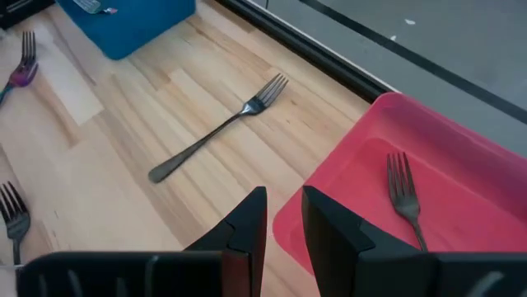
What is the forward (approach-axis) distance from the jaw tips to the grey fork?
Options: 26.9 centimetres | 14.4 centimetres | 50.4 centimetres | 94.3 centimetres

14.4 centimetres

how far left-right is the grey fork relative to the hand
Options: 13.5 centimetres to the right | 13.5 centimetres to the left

13.5 centimetres to the right

